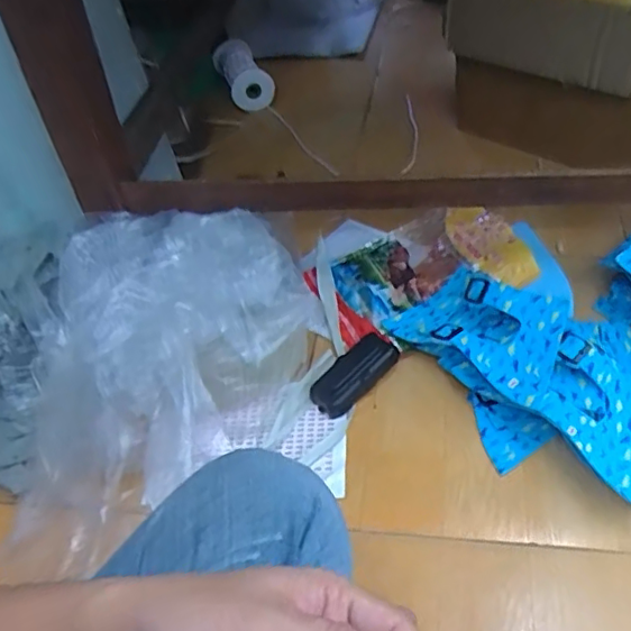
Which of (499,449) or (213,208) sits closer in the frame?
(499,449)

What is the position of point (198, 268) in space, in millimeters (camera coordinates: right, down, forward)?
(-131, -52, 715)

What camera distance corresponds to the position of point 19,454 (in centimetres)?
71.9

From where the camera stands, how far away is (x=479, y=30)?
36.46 inches

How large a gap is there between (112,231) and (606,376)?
573mm

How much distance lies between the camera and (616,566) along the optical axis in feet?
1.835

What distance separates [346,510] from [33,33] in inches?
23.06

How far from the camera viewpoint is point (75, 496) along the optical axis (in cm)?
66.5

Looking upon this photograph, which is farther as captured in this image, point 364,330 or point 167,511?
point 364,330

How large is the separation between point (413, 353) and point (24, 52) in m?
0.552

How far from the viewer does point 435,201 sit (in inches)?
27.12

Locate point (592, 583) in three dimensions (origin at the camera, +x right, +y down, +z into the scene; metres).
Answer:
(0.243, 0.234, 0.553)

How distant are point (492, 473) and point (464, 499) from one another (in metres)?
0.041

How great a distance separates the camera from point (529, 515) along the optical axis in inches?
23.64

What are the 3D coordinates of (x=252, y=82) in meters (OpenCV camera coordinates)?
(-0.120, -0.441, 1.190)

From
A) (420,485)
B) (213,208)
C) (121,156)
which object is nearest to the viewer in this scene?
(420,485)

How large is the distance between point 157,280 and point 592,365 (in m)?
0.453

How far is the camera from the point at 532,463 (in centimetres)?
63.9

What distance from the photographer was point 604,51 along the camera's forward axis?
2.612 ft

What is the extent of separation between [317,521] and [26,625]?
178 mm

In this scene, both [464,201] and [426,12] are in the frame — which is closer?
[464,201]

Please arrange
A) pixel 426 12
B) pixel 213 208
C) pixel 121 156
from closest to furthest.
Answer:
1. pixel 213 208
2. pixel 121 156
3. pixel 426 12

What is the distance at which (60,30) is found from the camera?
2.179 feet
